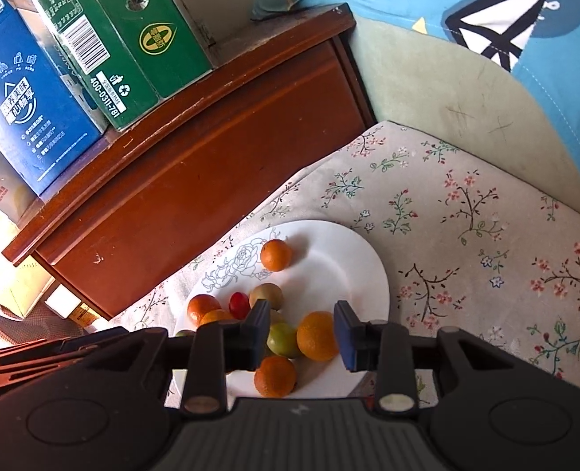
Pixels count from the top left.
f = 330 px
[INFO] proximity winner the spot at (159, 315) vs the spot at (266, 460): The spot at (266, 460).
[INFO] the spot at (89, 190) behind the spot at (131, 345) (depth): 8 inches.
[INFO] distance camera to the spot at (420, 142): 12 inches.
[INFO] the spot at (464, 186) camera depth: 10 inches.
[INFO] depth reading for the spot at (368, 66): 14 inches.
[INFO] real distance the spot at (266, 460) to the spot at (420, 142): 13 inches.
